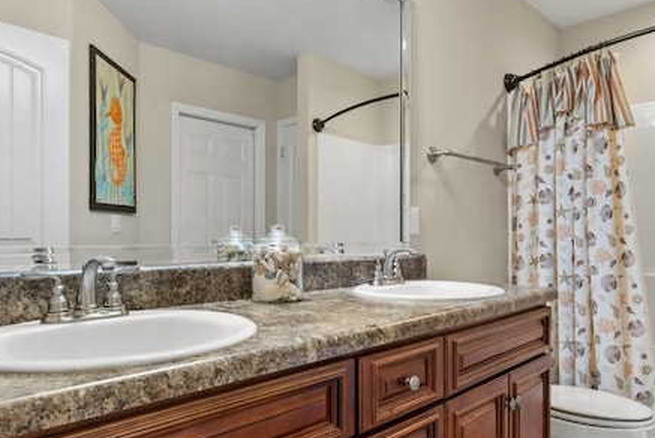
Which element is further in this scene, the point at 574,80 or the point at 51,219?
the point at 574,80

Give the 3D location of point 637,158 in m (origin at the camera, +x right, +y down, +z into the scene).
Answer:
(1.75, -0.34, 2.64)

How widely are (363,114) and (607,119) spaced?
1117 mm

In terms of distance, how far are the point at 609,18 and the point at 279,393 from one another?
119 inches

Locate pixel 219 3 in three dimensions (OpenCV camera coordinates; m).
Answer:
(-0.30, -0.59, 1.36)

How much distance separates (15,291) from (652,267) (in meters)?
2.94

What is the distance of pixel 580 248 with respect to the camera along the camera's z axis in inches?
85.0

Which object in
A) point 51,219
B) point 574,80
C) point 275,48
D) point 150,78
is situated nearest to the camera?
point 51,219

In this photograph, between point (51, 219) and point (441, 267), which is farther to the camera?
point (441, 267)

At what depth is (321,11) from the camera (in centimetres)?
164

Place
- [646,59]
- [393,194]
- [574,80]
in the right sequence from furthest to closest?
[646,59] → [574,80] → [393,194]

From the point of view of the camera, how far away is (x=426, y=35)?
198cm

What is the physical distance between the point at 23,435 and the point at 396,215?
151 centimetres

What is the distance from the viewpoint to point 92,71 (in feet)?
3.61

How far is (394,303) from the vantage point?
1.19 metres

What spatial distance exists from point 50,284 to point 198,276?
13.1 inches

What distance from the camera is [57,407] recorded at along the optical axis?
1.64 ft

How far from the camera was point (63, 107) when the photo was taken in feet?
3.43

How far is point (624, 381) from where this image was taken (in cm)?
203

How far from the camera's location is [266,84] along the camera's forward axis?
4.72ft

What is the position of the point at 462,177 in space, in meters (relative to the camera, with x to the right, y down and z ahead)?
(0.62, -0.19, 2.17)

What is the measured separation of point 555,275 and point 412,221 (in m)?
0.89

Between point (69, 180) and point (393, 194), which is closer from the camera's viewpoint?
point (69, 180)
